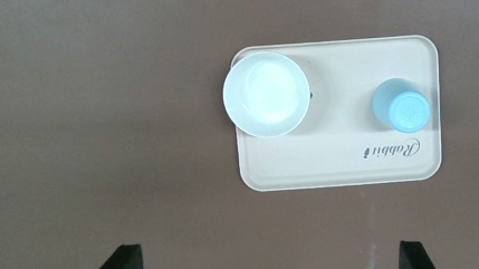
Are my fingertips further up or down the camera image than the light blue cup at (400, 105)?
down
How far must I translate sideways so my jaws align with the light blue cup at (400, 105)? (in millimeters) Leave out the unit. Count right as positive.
138
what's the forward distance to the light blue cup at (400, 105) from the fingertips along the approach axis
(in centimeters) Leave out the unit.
39.6
